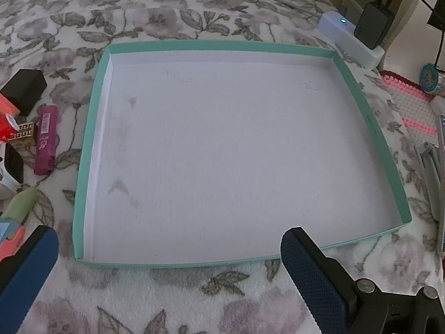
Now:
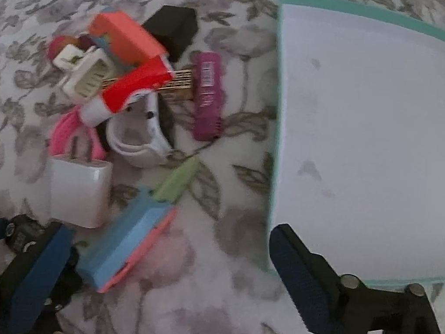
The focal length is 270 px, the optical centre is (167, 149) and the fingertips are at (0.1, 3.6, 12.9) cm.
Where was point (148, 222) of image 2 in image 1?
out of view
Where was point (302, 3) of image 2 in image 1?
[128, 51]
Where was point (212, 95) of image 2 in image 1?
[47, 139]
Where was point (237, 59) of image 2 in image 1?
[71, 107]
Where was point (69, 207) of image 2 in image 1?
out of view
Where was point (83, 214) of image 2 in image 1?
out of view
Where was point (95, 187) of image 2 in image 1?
out of view
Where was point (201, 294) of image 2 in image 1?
[50, 288]
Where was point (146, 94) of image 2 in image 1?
out of view
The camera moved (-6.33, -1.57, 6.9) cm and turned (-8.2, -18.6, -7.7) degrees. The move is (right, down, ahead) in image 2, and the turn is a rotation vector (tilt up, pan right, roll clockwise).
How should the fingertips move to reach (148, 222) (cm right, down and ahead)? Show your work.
In image 1: out of view, so can't triangulate
Depth: about 14.3 cm
Right of the camera = (x - centre x) * depth / focal length = (148 - 167) * 14.3 / 270 = -1.0 cm
Down from the camera = (y - centre y) * depth / focal length = (222 - 149) * 14.3 / 270 = 3.9 cm
Offset = (right, down, depth) - fingertips = (-1.0, 3.9, 14.3) - (0.1, 3.6, 12.9) = (-1.1, 0.3, 1.4) cm
Would the fingertips close on that exact spot? maybe
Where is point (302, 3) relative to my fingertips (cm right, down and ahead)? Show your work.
In image 1: (128, 51)
Lens distortion: too large to triangulate
Depth: about 20.2 cm
Right of the camera: about 12.7 cm
Down from the camera: about -13.6 cm
Offset = (right, down, depth) - fingertips = (12.7, -13.6, 20.2) - (0.1, 3.6, 12.9) = (12.6, -17.2, 7.3) cm
Would the fingertips close on that exact spot? no
